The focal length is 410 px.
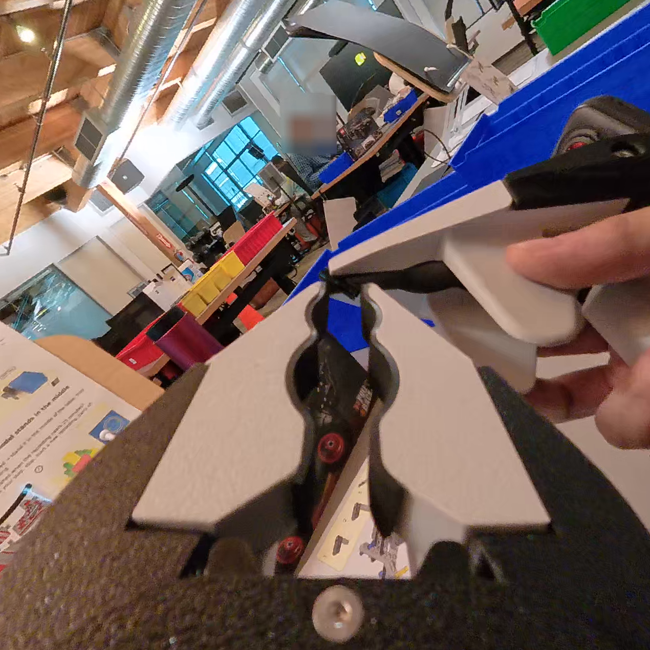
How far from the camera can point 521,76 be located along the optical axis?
131.5 cm

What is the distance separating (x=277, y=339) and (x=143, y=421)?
0.036 m

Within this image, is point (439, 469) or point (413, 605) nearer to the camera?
point (413, 605)

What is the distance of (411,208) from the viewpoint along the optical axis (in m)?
0.627

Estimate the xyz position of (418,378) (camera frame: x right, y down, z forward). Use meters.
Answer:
(0.021, 0.012, 0.092)

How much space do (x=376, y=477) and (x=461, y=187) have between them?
57.2 centimetres

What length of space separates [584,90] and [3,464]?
75.0 centimetres

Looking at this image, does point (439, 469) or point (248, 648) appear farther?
point (439, 469)

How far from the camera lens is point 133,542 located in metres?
0.062

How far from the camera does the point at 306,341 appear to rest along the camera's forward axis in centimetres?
10.5

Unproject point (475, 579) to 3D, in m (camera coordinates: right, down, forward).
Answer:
(0.022, 0.037, 0.059)

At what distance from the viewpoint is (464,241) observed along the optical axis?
13.8cm

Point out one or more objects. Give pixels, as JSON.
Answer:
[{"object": "worktop", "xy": [613, 459]}]

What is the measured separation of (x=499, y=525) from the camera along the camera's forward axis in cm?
6.2

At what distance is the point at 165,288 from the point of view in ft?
7.615

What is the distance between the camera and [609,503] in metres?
0.065

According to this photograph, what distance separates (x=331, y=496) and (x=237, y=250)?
1.936 meters

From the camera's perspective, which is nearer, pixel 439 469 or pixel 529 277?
pixel 439 469
